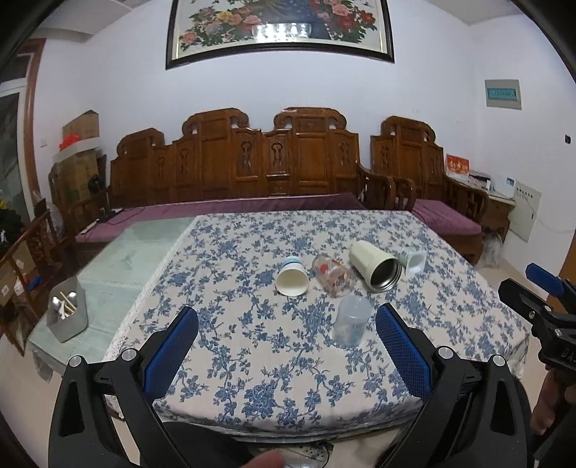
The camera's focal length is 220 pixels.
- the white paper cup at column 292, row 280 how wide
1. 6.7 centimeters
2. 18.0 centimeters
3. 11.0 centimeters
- 1
